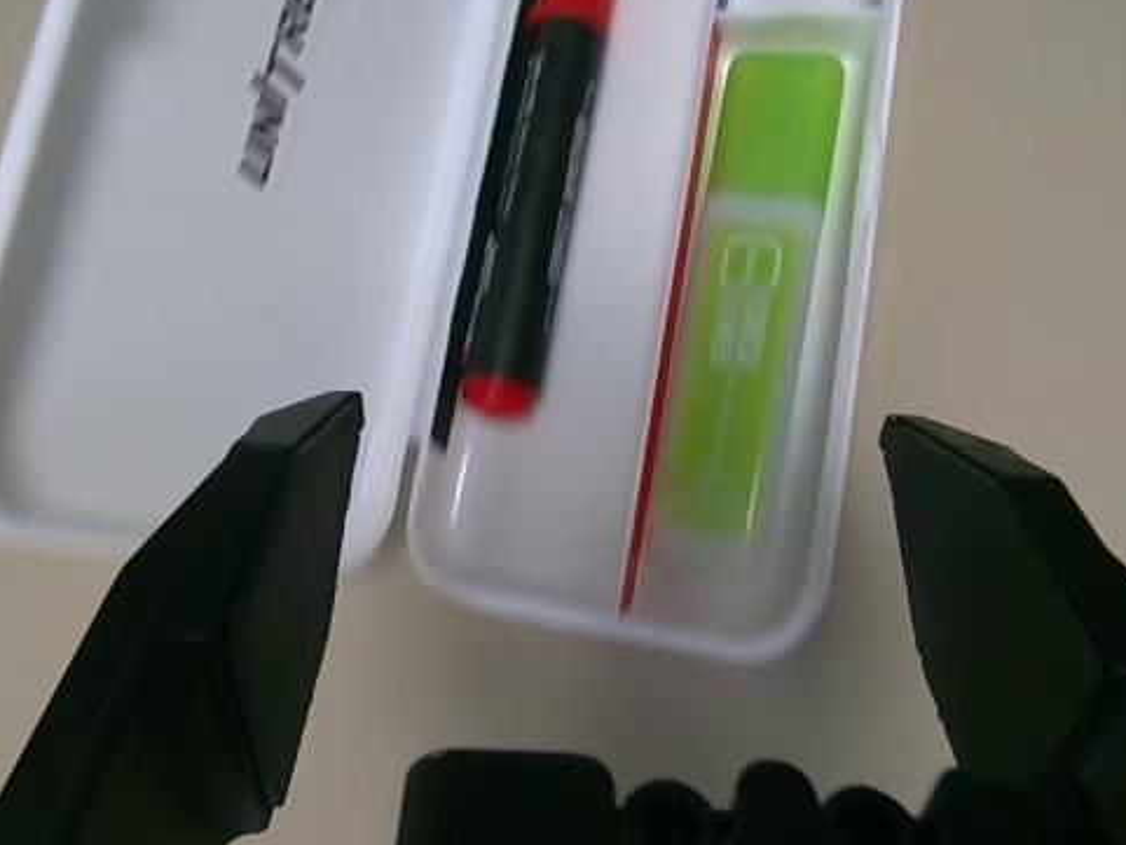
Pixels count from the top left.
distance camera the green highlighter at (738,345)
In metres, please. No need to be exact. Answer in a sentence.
Along the camera's viewing axis, the green highlighter at (738,345) is 0.19 metres out.

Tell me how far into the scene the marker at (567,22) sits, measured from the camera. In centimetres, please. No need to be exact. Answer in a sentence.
In this image, the depth of the marker at (567,22) is roughly 21 centimetres.

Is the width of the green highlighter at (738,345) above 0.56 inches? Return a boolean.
True

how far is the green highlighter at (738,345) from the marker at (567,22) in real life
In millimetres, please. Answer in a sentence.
From the marker at (567,22) to the green highlighter at (738,345) it is 88 millimetres.

